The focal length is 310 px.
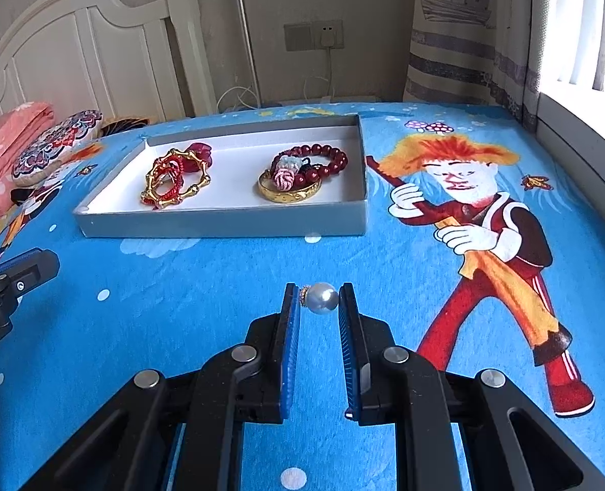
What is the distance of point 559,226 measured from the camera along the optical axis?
0.208m

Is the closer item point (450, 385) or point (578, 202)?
point (450, 385)

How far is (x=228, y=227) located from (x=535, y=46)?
0.431 meters

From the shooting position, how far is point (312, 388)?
0.524 feet

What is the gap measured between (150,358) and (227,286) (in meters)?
0.076

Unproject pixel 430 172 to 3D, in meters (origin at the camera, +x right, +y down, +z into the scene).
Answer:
(0.126, -0.071, 0.285)

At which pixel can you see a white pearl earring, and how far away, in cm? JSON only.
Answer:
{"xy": [321, 298], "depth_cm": 12.4}

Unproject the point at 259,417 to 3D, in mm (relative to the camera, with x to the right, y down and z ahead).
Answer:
(-11, 41, 66)

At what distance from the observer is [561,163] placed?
0.895 ft

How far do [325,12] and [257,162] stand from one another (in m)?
0.708

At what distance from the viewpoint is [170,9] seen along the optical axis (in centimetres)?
69.2

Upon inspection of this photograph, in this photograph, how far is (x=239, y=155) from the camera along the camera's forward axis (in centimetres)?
35.8

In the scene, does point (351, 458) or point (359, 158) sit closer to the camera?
point (351, 458)

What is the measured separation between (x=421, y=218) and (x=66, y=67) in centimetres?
140.6

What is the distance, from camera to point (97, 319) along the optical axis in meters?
0.208

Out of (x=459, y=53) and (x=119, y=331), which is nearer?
(x=119, y=331)

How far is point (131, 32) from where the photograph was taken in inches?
29.93

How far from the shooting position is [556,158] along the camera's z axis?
11.13 inches
